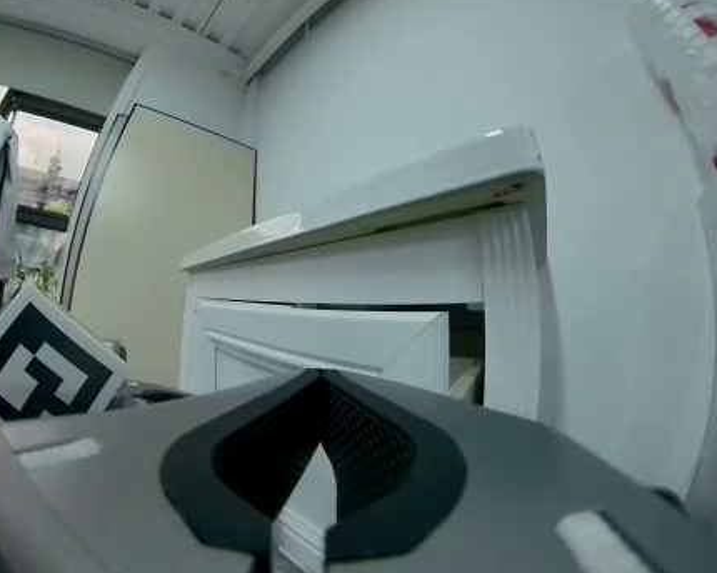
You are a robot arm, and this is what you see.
1. Which has the larger distance to the camera, the surface at (319, 29) or the surface at (371, 302)? Answer in JSON.
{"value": "surface at (319, 29)"}
2. Q: distance between the surface at (371, 302) and the surface at (502, 187) (centimeters)? Answer in JSON.
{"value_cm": 19}
3. From the camera, how far is the surface at (502, 187) (centimeters)? Answer in JSON.
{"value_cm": 19}
4. The surface at (359, 115) closer than 200 cm to the lens? Answer in JSON.
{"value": true}
5. Which is at a greater distance from the camera, the surface at (225, 139) or the surface at (199, 272)? Answer in JSON.
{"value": "surface at (225, 139)"}
6. The surface at (225, 139) and the surface at (319, 29): distance (centimeters)? Answer in JSON.
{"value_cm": 109}
